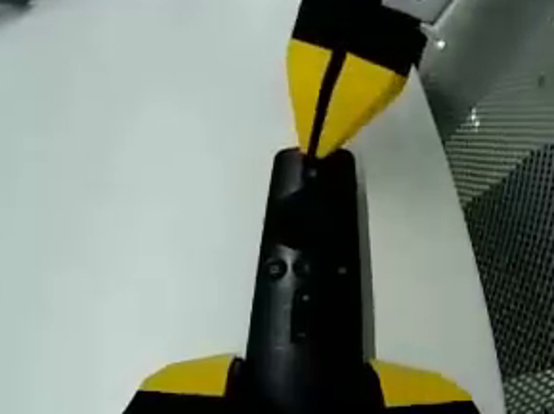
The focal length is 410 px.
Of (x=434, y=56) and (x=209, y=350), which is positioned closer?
(x=209, y=350)

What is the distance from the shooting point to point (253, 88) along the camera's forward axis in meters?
0.247

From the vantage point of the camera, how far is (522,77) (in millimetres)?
200

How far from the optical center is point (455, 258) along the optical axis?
16.0cm

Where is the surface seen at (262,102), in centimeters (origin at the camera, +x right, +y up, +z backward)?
(-0.9, 6.3, -23.7)

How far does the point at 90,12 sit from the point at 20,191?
0.869 ft

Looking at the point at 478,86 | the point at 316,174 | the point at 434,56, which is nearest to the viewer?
the point at 316,174

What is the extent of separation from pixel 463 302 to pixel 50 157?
0.225 m

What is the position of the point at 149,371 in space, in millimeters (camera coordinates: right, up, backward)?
(-46, -60, -133)

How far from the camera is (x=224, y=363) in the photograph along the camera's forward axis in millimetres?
105

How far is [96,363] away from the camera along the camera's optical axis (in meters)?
0.133

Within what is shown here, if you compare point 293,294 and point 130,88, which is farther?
point 130,88

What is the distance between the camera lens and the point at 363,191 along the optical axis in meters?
0.188

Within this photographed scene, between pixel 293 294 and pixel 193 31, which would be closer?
pixel 293 294

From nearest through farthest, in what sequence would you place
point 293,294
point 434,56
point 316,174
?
1. point 293,294
2. point 316,174
3. point 434,56

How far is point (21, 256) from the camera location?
0.164m

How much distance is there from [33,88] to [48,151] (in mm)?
92

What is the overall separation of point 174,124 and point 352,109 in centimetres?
11.6

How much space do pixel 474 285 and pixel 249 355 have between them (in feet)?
0.309

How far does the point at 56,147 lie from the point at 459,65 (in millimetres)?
261

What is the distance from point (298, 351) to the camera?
11.0 centimetres

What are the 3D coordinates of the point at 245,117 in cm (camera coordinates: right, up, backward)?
(-1.8, 5.1, -22.8)

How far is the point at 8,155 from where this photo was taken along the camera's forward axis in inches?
8.34
